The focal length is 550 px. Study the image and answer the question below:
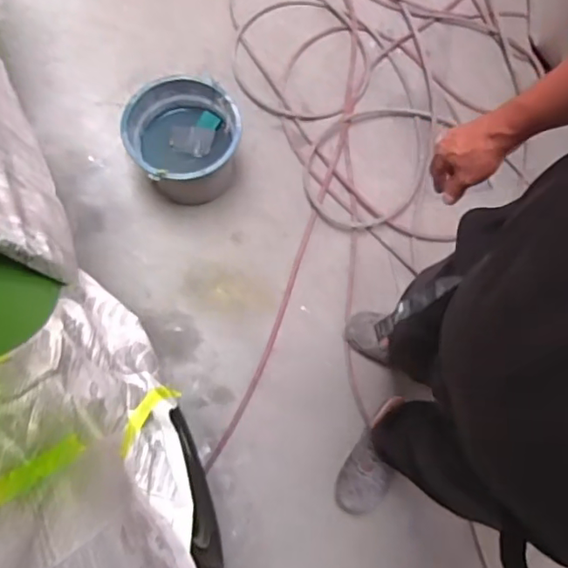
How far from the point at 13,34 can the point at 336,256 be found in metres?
1.12

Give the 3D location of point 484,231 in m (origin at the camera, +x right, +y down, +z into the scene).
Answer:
(0.207, -0.055, 0.564)

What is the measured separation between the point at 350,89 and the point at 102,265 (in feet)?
2.58

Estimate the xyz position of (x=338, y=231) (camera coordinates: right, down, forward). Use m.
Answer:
(0.138, -0.134, 1.372)

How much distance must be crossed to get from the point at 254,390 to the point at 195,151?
596 millimetres

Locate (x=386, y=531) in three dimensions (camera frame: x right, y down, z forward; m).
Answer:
(0.227, 0.544, 1.257)

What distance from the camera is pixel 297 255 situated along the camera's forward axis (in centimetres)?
137.8

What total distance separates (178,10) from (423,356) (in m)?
1.36

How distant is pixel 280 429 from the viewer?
51.67 inches

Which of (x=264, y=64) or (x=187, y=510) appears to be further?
(x=264, y=64)

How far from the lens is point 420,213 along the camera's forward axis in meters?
1.37

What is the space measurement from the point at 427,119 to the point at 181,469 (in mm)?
1118

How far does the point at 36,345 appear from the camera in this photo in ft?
1.87

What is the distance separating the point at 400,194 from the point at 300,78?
1.476 feet

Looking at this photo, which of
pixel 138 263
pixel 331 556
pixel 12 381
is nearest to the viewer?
pixel 12 381

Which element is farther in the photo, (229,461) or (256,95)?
(256,95)

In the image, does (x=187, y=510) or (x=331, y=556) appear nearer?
(x=187, y=510)

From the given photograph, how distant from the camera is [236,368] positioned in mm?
1322

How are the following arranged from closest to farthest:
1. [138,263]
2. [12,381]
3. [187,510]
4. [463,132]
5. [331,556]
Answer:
[12,381], [463,132], [187,510], [331,556], [138,263]

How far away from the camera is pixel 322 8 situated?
5.104 feet

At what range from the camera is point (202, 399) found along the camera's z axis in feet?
4.23

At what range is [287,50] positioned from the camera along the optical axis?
1528 mm

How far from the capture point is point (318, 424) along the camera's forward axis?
1331 millimetres
